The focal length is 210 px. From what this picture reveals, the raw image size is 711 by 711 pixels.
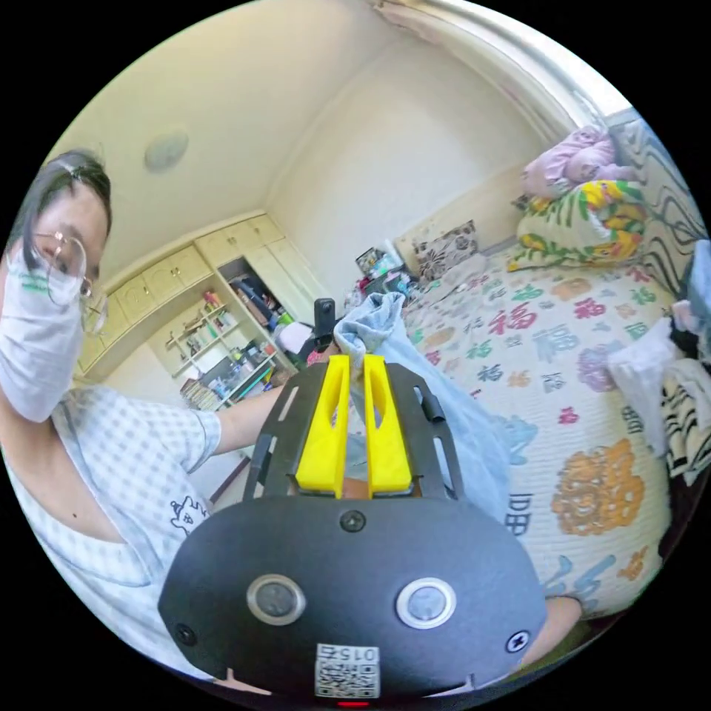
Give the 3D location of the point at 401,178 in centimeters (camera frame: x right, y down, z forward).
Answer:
(59.4, -241.1, 208.9)

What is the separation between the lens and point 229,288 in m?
2.867

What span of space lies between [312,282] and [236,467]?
3.704 metres

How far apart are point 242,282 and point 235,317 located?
2.060 ft

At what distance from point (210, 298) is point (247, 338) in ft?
3.307

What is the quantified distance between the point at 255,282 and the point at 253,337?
37.63 inches

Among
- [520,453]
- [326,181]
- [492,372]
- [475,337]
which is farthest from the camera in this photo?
[326,181]

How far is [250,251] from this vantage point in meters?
3.033

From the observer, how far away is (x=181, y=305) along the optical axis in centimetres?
269.7

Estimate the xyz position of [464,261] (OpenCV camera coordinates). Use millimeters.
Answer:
(1142, -1066, 1886)

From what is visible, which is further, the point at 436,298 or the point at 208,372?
the point at 208,372

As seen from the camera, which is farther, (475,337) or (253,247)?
(253,247)

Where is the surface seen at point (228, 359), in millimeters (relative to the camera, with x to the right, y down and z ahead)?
(-2197, -43, 3182)

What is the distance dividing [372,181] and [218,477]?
5.324 m

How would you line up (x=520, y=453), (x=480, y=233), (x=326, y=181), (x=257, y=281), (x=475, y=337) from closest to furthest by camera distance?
(x=520, y=453), (x=475, y=337), (x=480, y=233), (x=326, y=181), (x=257, y=281)

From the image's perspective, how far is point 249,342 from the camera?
3478 mm

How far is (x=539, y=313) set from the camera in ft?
2.419

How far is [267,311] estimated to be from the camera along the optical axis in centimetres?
324.3

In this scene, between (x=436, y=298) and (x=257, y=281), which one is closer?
(x=436, y=298)

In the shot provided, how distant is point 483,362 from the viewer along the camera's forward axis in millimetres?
799

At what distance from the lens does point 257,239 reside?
3112 mm

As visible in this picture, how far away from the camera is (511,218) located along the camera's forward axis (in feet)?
5.129

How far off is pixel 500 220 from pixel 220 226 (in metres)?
4.121
